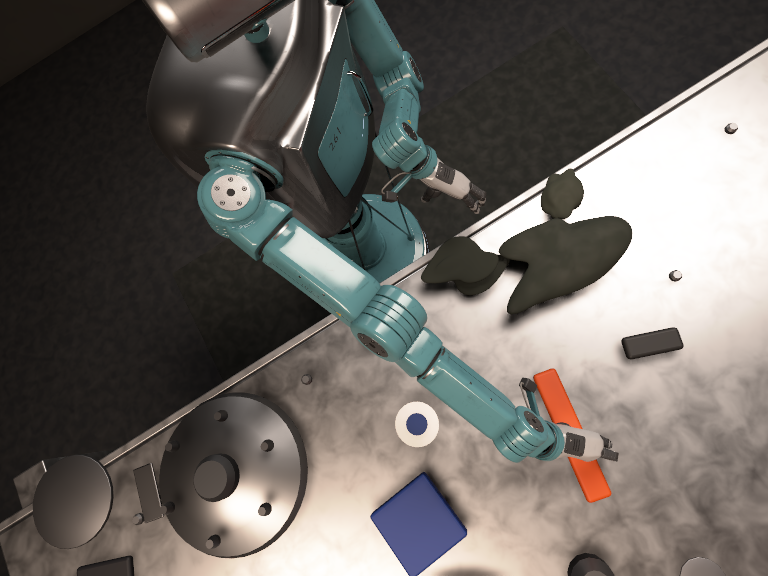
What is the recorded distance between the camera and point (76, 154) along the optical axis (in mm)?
2363

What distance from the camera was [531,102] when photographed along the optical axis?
203.9cm

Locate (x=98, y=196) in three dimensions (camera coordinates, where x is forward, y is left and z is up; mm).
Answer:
(2283, 1403, 450)

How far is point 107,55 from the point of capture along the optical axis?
8.150 ft

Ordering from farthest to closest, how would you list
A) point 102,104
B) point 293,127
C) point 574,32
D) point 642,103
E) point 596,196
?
point 102,104, point 574,32, point 642,103, point 596,196, point 293,127

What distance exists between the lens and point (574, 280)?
94.9 centimetres

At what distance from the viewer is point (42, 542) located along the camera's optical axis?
105.4cm

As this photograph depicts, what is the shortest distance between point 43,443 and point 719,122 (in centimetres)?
265.9

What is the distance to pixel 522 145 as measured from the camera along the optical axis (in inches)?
78.72

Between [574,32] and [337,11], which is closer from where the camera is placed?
[337,11]

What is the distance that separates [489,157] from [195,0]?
5.430 feet

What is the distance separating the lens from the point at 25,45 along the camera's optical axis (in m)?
2.448

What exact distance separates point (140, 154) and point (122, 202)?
0.259m

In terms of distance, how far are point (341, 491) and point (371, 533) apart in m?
0.102

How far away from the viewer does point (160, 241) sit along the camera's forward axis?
2.170 meters

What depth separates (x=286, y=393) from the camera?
3.433 feet

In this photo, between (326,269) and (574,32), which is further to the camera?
(574,32)

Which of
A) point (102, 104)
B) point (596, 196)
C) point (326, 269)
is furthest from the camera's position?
point (102, 104)

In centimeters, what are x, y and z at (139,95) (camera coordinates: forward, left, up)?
(238.8, 125.7, 99.0)

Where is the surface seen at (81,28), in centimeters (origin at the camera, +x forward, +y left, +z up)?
(252.1, 164.2, 140.8)

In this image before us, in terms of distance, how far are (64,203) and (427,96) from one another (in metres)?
1.851

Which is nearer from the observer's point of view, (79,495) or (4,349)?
(79,495)

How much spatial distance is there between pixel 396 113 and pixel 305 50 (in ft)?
0.709
